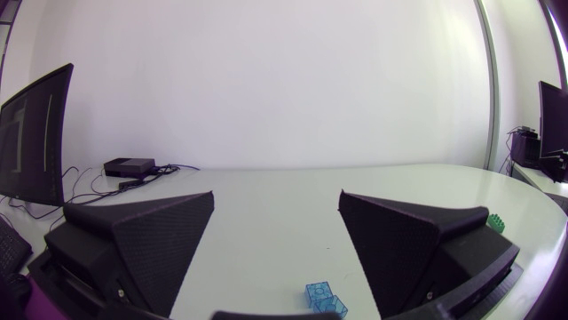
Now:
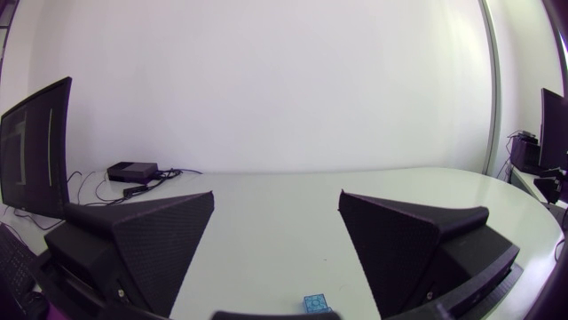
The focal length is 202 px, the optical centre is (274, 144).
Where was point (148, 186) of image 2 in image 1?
[144, 180]
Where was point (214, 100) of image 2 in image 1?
[213, 95]
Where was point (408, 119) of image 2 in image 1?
[407, 115]
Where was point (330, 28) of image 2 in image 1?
[328, 25]
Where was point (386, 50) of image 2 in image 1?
[383, 46]
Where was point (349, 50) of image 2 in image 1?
[346, 46]
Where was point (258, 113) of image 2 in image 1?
[257, 108]
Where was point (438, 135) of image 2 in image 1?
[438, 131]
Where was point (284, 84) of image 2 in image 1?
[283, 79]
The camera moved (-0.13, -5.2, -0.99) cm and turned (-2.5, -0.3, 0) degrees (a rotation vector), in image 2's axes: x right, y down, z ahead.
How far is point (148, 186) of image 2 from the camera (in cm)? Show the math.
In image 1: (144, 180)
Lens distortion: too large to triangulate
Depth ~ 65.8 cm
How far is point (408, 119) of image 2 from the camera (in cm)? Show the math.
In image 1: (407, 115)
Lens distortion: too large to triangulate
Depth ~ 77.2 cm
